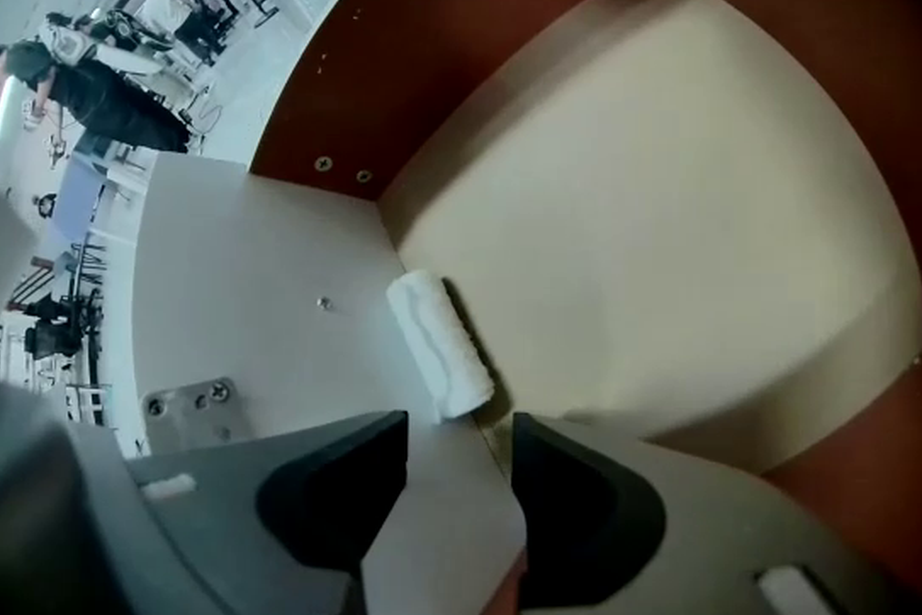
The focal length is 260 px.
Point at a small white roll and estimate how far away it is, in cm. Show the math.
Pixel: (440, 345)
Endpoints: (409, 274), (471, 412)
Apparent size = √((471 − 409)² + (412 − 274)²) = 151 px
Physical size ≈ 8.1 cm
Depth = focal length × physical size / apparent size = 260 × 8.1 / 151 = 13.9 cm
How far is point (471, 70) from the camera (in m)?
0.13
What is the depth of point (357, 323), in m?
0.13
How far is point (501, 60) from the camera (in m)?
0.13
